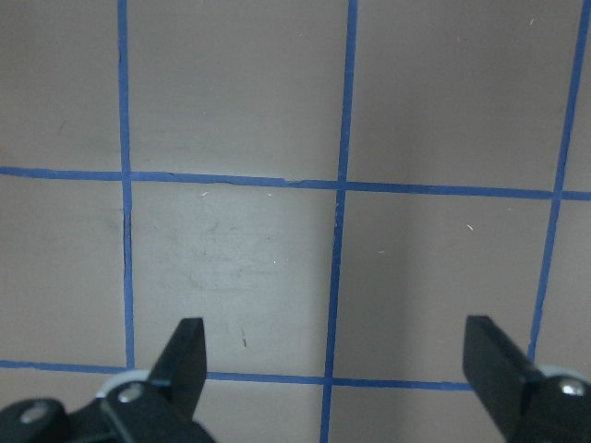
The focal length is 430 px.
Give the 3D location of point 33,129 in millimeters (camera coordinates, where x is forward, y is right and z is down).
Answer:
(474, -296, -100)

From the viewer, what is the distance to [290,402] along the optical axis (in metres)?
0.529

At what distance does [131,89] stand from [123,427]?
445 millimetres

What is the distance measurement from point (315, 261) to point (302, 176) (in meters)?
0.099

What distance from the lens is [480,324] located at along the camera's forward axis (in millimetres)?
133

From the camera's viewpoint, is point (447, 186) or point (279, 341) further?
point (279, 341)

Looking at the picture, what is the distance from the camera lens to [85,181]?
48.3 cm

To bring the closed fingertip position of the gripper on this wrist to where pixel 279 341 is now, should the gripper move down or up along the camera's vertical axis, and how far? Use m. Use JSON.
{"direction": "down", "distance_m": 0.107}

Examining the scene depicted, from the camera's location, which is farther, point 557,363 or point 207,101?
point 557,363

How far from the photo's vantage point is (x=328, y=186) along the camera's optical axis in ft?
1.578

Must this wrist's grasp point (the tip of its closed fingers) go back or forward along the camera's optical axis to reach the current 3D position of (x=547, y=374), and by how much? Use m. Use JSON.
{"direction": "back", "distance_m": 0.048}

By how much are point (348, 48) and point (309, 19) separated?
0.163 ft

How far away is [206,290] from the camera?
50.5 centimetres

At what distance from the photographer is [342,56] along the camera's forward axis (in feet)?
1.496

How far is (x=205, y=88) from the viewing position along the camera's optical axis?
1.520 ft

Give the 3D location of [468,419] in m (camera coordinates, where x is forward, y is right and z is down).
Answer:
(0.530, 0.204, 0.245)

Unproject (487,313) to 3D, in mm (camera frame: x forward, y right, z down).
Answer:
(505, 215, 109)

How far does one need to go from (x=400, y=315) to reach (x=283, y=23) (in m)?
0.349

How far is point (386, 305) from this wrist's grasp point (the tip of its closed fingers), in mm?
362

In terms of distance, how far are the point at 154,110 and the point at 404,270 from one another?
331 millimetres

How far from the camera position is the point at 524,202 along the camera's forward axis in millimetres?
481

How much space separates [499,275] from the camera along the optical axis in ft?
1.629

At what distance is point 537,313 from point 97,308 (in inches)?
20.39

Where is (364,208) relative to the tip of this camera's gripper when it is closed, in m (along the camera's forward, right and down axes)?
(0.325, 0.057, -0.052)
